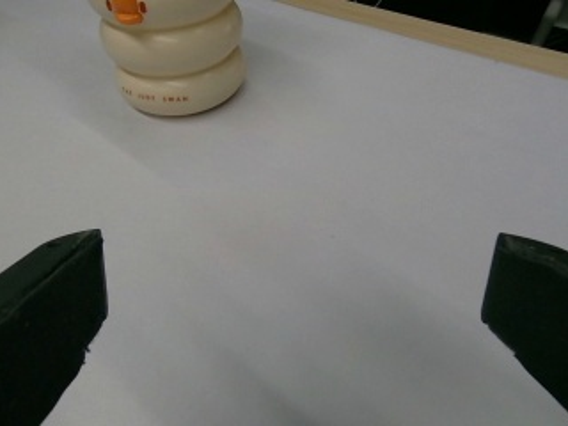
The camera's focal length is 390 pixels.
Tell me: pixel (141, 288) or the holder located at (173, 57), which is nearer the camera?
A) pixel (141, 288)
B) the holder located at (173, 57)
A
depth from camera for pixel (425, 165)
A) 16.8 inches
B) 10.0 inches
B
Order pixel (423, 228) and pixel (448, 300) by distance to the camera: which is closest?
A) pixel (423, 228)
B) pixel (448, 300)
B
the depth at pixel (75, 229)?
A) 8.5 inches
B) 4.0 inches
A
